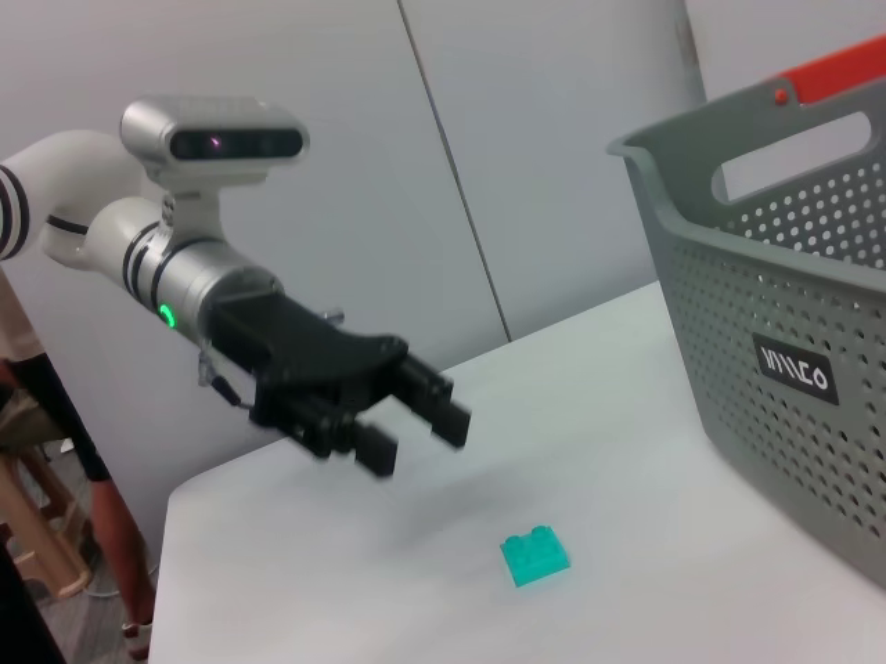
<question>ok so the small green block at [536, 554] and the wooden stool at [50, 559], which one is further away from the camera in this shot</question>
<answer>Between the small green block at [536, 554] and the wooden stool at [50, 559], the more distant from the lens is the wooden stool.</answer>
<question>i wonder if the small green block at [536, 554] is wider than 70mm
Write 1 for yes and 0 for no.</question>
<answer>0</answer>
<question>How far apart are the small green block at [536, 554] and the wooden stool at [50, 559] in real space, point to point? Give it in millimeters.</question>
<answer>The distance from the small green block at [536, 554] to the wooden stool at [50, 559] is 2374mm.</answer>
